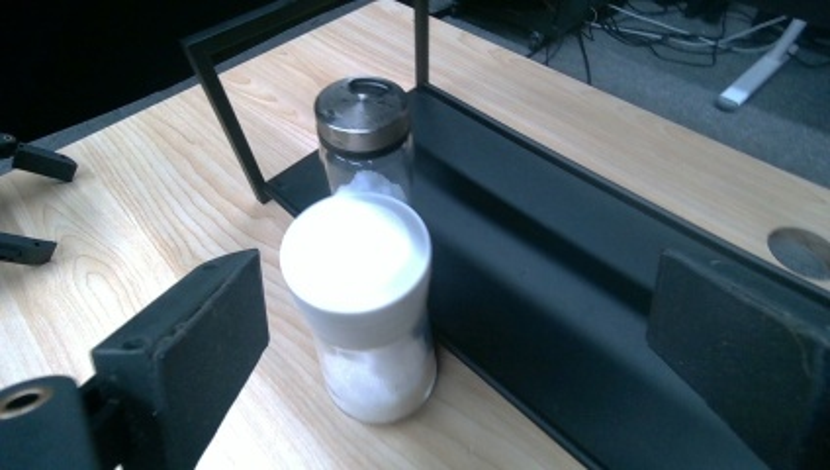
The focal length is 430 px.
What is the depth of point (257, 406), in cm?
26.0
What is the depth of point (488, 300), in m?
0.29
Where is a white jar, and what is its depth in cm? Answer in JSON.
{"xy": [363, 302], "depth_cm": 14.8}
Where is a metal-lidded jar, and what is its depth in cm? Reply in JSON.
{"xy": [363, 138], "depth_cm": 23.6}
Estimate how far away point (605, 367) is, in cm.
26.1
